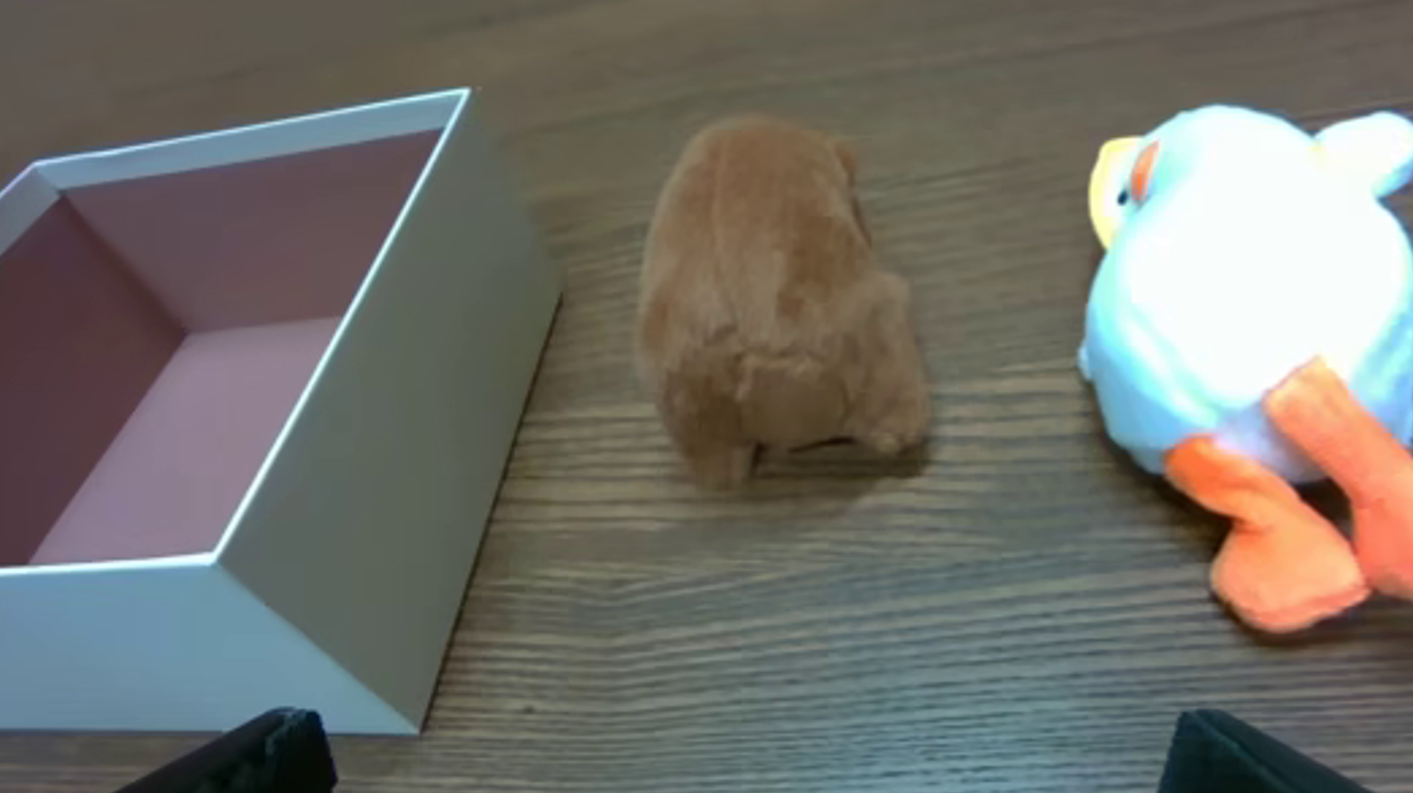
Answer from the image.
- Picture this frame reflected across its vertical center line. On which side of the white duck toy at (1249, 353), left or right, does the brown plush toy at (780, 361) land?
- Right
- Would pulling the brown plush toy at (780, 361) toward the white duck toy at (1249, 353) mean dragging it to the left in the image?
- No
